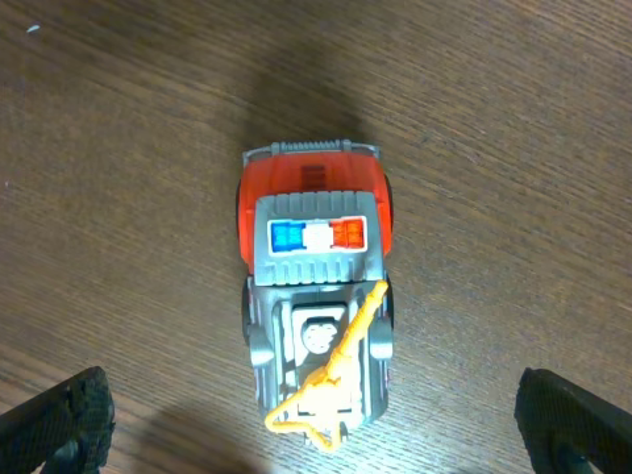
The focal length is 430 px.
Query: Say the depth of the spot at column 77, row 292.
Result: About 20.3 centimeters.
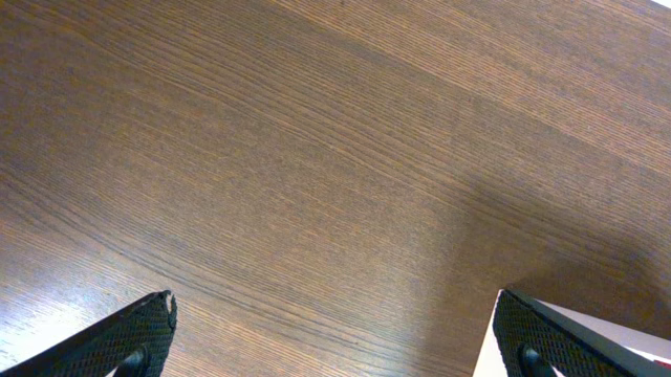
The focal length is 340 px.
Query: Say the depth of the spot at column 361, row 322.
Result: About 30.8 centimeters.
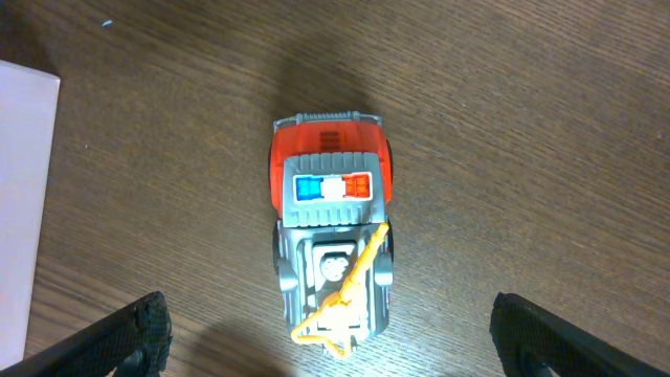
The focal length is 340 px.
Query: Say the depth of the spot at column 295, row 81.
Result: About 19.7 centimeters.
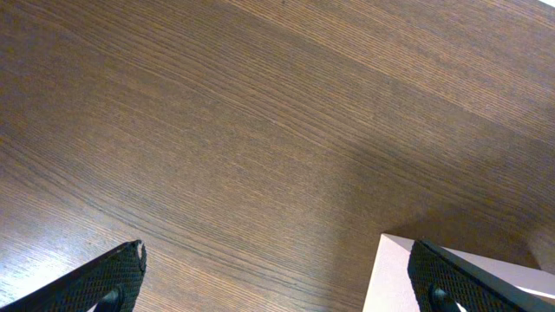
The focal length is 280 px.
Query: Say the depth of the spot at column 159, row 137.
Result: About 31.0 centimeters.
